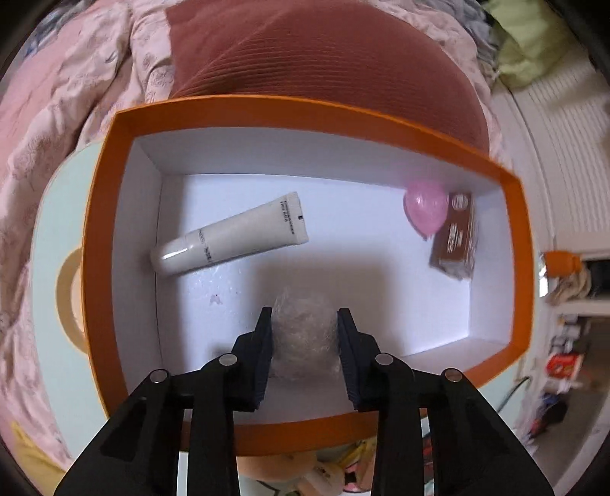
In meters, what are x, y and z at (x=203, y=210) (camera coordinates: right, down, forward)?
(-0.057, -0.026, 0.124)

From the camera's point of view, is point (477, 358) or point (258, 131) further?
point (477, 358)

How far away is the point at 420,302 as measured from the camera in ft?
0.495

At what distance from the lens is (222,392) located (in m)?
0.059

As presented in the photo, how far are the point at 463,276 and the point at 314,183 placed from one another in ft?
0.431

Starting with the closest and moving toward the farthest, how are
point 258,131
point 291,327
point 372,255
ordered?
point 258,131
point 291,327
point 372,255

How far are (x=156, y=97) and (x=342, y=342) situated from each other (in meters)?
0.299

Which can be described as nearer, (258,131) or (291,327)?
(258,131)

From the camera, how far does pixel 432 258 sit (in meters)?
0.155

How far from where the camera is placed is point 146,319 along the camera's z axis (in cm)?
9.8

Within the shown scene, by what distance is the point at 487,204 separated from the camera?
0.146m

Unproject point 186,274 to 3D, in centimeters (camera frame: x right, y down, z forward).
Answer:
(-6.5, 1.0, 11.9)

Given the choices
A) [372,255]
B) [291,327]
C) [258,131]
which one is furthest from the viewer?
[372,255]

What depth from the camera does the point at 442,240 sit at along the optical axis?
0.149m

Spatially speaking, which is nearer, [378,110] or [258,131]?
[258,131]

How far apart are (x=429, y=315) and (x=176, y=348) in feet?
0.559

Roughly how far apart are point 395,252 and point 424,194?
49 millimetres

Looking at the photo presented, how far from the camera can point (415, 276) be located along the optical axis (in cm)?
15.1

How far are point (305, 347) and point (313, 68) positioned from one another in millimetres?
156

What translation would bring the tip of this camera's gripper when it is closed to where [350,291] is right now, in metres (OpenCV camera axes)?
(0.029, -0.014, 0.008)

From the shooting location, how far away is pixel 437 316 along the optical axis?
154mm

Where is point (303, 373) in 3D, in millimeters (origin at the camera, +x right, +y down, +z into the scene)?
(0, 60, 110)

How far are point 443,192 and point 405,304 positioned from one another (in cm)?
8.7

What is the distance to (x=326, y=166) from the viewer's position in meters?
0.127

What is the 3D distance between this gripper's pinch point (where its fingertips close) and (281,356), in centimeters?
2.7

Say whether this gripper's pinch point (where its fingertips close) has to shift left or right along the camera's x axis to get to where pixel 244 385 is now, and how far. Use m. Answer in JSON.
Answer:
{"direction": "left", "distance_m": 0.019}

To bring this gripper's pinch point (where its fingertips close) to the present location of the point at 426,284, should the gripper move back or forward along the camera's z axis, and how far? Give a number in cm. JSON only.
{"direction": "forward", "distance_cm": 2.2}
